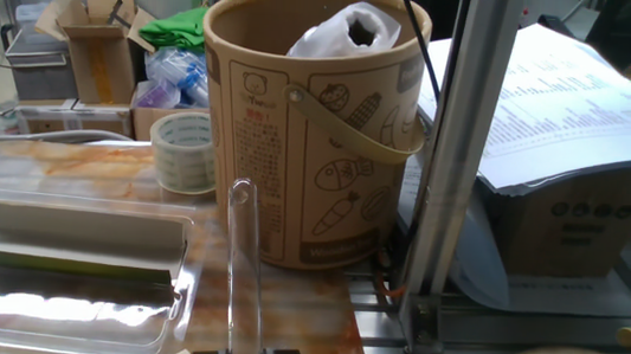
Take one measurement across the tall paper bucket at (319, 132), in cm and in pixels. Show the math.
Physical size ≈ 19.3 cm
Edges: (213, 134), (422, 134)
Size in the image = 422 - 213 = 209 px
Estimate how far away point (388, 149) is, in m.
0.452
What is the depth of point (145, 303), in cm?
49.1
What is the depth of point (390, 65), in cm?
41.2
